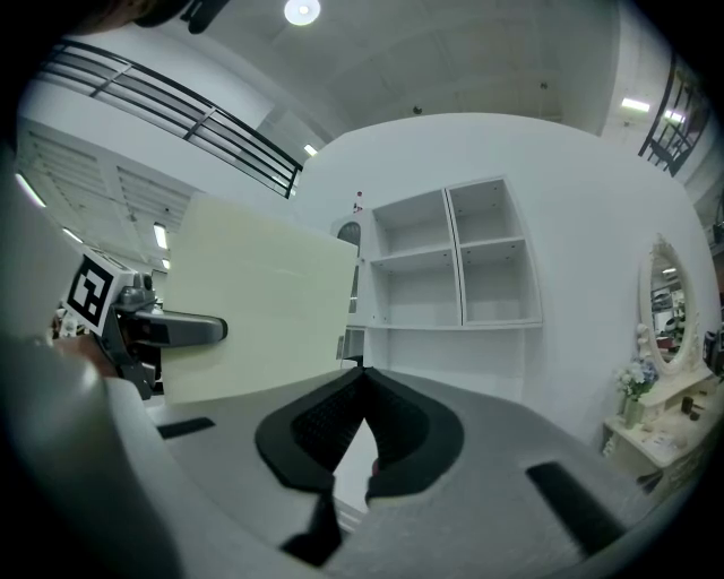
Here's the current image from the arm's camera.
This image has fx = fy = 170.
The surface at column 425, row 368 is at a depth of 31.6 in.
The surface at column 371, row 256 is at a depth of 34.1 in.
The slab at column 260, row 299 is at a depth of 7.0 in.
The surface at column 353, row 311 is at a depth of 32.2 in.
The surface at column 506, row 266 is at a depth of 27.6 in.
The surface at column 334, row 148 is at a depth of 76.9 in.
